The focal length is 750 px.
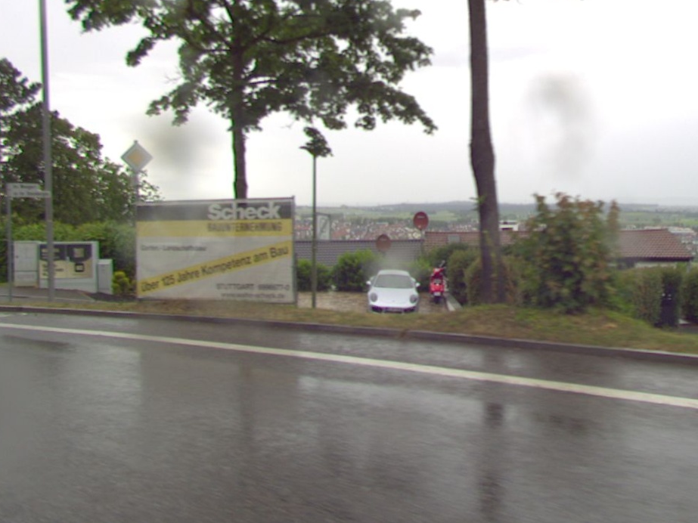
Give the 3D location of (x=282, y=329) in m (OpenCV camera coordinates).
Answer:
(-0.88, 0.92, 10.75)

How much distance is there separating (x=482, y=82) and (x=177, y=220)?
6.65m

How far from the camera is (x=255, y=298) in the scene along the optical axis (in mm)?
13634

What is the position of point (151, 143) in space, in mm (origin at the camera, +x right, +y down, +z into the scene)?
(-3663, -2186, 14954)

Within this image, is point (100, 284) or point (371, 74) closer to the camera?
point (371, 74)

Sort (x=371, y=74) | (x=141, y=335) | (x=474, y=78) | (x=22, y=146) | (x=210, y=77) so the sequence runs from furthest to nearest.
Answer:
(x=22, y=146), (x=210, y=77), (x=371, y=74), (x=141, y=335), (x=474, y=78)

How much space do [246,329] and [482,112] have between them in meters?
4.47

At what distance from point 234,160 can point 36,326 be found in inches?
169

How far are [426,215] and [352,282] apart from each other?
43.2 feet

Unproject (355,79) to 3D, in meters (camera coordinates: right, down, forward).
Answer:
(0.13, -3.23, 13.82)

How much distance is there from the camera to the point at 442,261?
33.7 meters

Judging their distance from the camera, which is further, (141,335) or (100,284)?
(100,284)

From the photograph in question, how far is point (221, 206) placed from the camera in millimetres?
13914

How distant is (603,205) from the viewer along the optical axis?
9410 mm

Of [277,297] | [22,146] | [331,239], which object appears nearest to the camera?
[277,297]

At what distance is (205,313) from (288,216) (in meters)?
2.06

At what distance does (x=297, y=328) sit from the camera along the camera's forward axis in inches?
428

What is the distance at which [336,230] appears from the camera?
18460 mm

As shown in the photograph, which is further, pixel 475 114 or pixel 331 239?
pixel 331 239

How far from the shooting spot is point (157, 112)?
16.7m

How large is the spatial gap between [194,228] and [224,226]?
2.16 ft

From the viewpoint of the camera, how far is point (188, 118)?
17.0m

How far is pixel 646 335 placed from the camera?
25.3 ft
